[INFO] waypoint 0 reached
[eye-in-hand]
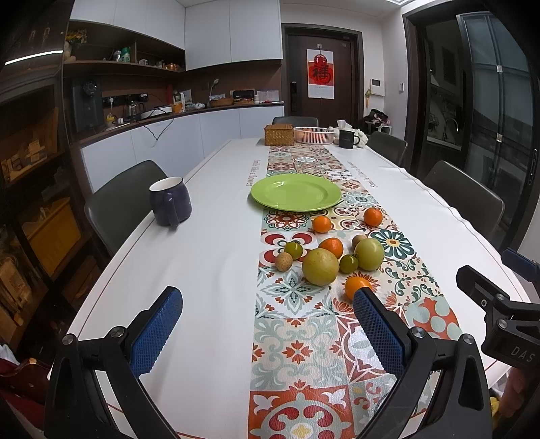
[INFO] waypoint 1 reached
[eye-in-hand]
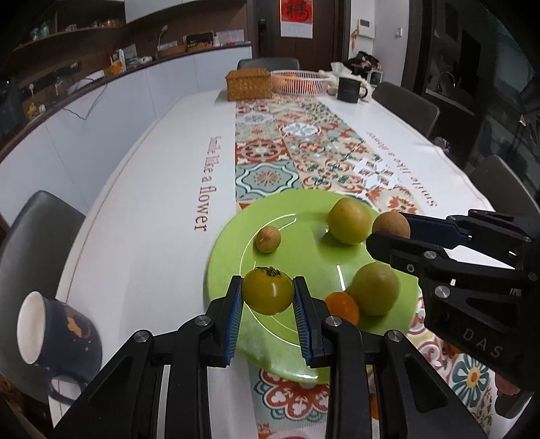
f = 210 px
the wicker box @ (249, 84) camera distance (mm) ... 571
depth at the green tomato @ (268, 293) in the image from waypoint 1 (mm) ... 98
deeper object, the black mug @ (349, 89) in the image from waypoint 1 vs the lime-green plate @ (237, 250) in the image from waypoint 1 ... black mug
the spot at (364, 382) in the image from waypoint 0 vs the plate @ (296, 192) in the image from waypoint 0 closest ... spot at (364, 382) in the image from waypoint 0
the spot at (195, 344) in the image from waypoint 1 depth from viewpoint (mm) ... 63
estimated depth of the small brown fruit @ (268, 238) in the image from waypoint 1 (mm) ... 204
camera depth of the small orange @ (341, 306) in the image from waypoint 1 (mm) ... 150
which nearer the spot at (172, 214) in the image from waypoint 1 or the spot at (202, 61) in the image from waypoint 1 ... spot at (172, 214) in the image from waypoint 1
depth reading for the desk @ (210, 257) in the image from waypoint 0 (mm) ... 329
